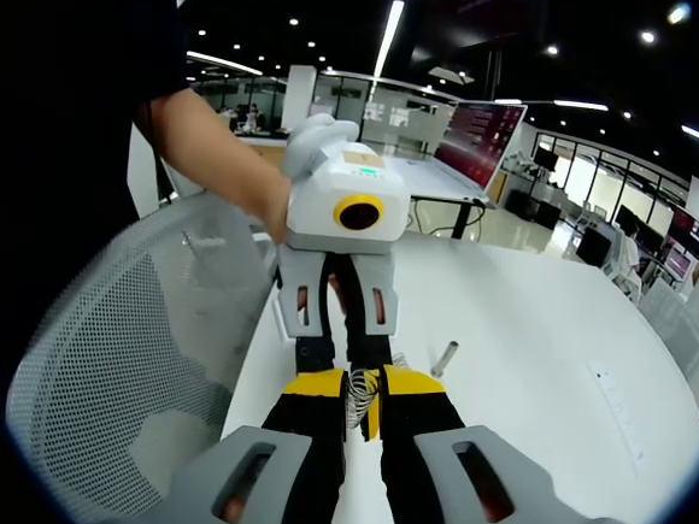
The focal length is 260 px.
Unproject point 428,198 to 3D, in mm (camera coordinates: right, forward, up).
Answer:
(162, 495, 131)

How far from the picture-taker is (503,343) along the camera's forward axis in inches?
13.41

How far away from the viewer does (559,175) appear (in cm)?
414.5

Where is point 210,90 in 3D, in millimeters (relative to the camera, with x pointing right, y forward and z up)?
(-3215, 4196, 3868)

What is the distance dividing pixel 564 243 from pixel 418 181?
478.3cm

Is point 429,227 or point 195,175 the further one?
point 429,227

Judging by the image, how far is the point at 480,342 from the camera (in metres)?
0.342

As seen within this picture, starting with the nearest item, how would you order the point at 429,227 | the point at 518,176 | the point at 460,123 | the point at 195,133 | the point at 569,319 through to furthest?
1. the point at 195,133
2. the point at 569,319
3. the point at 460,123
4. the point at 429,227
5. the point at 518,176

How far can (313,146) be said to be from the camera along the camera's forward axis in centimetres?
13.9

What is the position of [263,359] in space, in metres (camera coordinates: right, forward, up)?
(-0.102, 0.275, -0.116)

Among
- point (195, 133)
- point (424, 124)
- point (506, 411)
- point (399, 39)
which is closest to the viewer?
point (195, 133)

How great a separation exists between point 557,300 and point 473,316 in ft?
1.000

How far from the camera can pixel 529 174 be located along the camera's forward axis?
4.028 m

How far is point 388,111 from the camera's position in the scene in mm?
4830

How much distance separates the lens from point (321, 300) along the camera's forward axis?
0.535 ft

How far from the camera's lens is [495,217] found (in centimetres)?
382.9

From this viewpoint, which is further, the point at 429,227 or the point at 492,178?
the point at 429,227

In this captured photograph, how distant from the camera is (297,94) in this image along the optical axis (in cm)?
460.5

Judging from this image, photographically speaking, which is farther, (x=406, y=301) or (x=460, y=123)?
(x=460, y=123)

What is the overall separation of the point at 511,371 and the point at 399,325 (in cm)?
18.8

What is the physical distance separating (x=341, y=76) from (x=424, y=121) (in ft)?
6.886

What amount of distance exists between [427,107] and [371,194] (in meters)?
5.924

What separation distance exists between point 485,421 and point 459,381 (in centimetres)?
6.6
